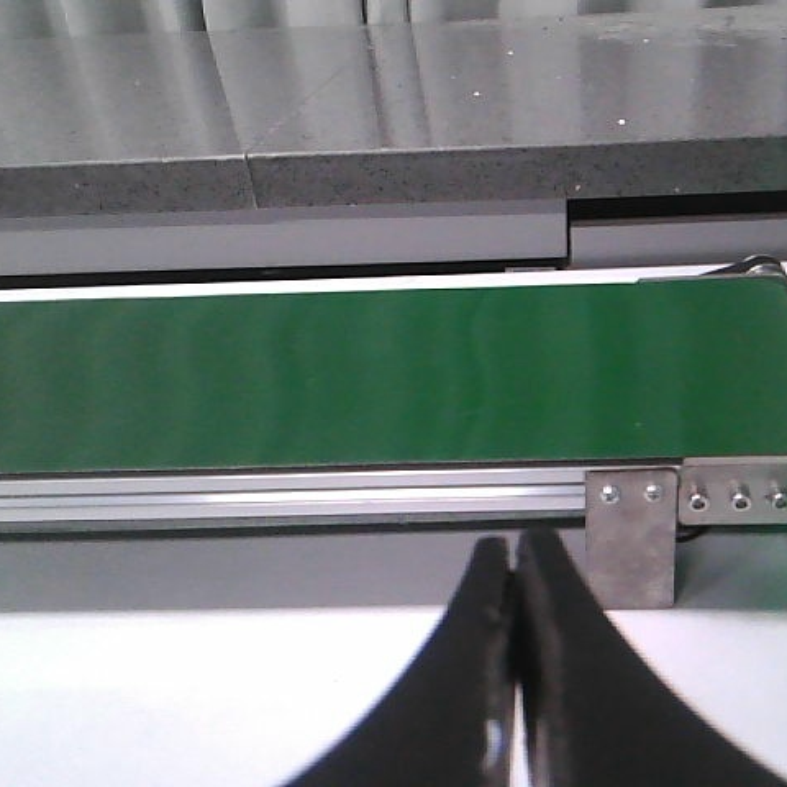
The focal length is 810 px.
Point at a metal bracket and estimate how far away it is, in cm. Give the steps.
Pixel: (630, 504)
Endpoints: (586, 538), (674, 538)
Size in pixels = 674 - 586 = 88 px
Real size ≈ 3.3 cm
Depth = focal length × real size / size in pixels = 810 × 3.3 / 88 = 30.4 cm
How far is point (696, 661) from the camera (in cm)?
29.9
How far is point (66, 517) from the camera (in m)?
0.308
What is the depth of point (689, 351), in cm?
35.4
